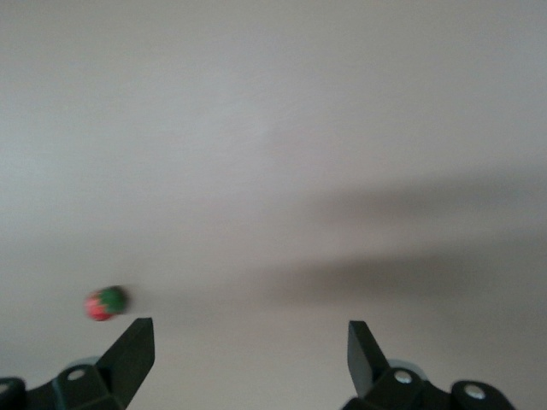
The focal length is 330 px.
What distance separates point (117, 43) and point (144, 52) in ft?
0.090

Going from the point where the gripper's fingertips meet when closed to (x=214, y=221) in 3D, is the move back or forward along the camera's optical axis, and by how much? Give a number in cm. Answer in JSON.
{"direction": "forward", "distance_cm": 14.9}

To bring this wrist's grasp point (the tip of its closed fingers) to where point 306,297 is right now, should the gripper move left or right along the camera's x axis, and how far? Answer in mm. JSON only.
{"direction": "right", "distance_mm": 40}

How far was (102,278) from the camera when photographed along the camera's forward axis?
34.1 cm

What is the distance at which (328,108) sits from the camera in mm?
280

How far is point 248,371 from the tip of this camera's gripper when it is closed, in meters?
0.199

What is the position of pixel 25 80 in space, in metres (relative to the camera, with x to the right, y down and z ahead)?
(-0.246, -0.123, 0.321)

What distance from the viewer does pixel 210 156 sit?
30.3cm

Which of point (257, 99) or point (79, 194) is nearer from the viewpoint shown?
point (257, 99)

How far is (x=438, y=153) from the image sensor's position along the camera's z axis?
271mm

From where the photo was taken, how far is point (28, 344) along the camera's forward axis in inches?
14.58

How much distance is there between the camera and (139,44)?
297 mm

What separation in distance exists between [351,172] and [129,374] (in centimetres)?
22.1

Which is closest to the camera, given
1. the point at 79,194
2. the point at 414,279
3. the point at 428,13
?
the point at 428,13

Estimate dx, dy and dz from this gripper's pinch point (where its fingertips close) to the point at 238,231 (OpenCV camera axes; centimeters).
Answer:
(-2.4, -3.7, 14.6)

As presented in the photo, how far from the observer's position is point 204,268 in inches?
12.64

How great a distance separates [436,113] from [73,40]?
13.09 inches

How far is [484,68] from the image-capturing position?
256mm

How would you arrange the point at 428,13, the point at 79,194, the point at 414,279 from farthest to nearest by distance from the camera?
the point at 79,194, the point at 414,279, the point at 428,13

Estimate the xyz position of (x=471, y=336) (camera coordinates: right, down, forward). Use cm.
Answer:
(17.3, 11.6, 29.0)

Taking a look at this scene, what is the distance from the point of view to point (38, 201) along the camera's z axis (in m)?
0.339

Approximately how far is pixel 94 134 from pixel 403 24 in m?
0.293

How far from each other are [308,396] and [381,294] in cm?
12.9

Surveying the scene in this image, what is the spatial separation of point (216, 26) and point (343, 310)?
277mm

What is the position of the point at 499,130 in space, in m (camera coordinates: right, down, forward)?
(0.178, -0.061, 0.261)

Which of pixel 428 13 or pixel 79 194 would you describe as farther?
pixel 79 194

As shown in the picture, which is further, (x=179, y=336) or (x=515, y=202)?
(x=179, y=336)
